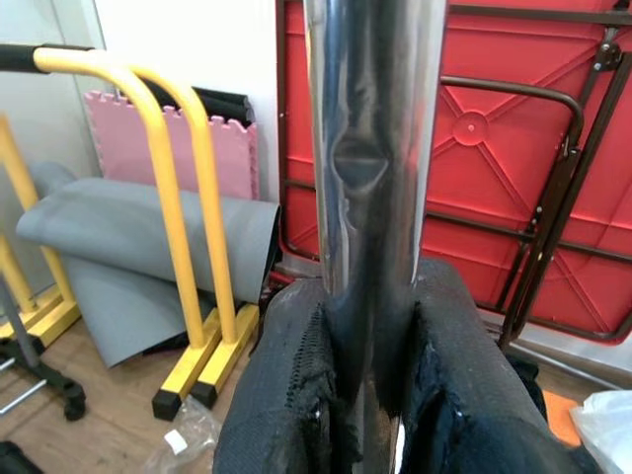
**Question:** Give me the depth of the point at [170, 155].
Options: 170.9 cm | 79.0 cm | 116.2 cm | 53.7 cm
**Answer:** 79.0 cm

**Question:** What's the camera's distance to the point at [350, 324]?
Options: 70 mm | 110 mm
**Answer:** 70 mm

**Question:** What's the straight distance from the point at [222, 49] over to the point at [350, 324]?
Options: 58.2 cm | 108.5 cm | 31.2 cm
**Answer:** 108.5 cm

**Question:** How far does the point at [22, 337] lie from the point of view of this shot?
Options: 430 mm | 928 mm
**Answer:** 928 mm

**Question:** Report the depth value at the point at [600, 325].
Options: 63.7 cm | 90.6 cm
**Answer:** 90.6 cm

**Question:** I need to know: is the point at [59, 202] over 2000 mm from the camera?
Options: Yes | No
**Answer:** No

